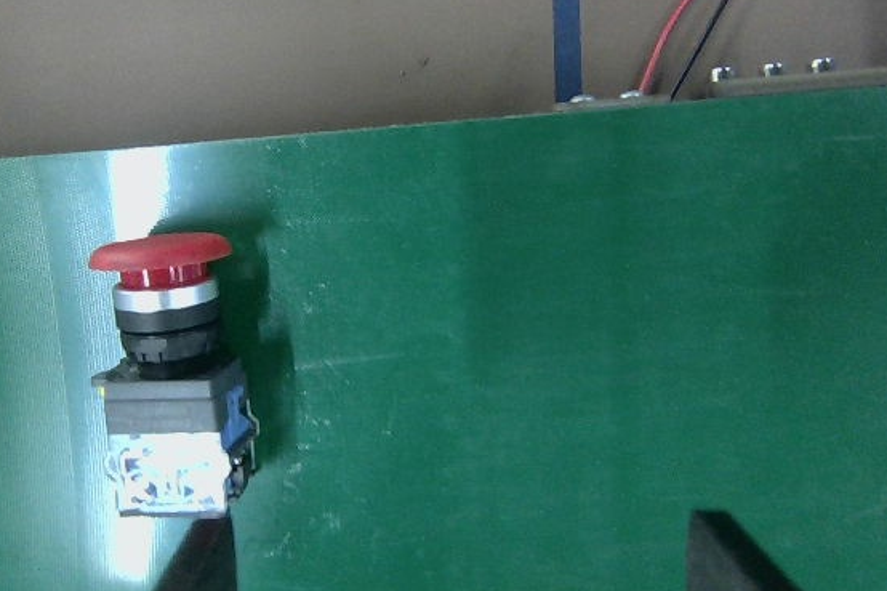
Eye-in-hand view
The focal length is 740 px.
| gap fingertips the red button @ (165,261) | 11.1 centimetres |
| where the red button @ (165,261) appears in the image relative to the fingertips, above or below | above |
